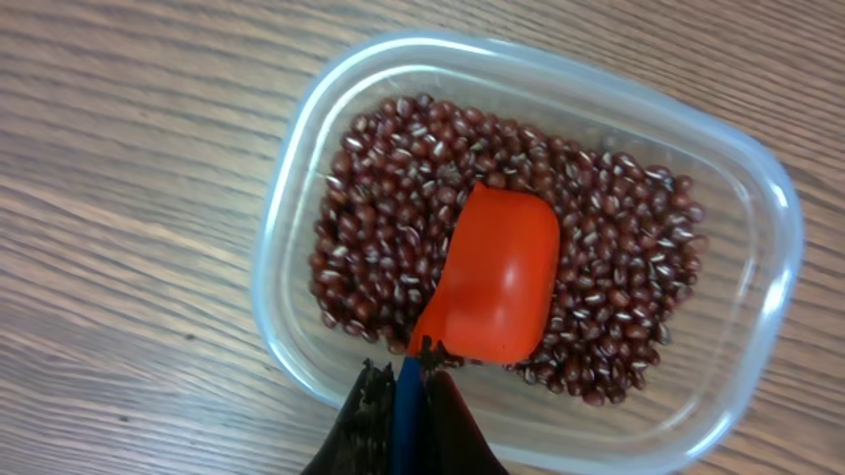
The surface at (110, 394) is 0 cm above the table.
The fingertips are 10 cm off the table.
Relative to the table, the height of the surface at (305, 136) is 7 cm.
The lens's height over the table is 19 cm.
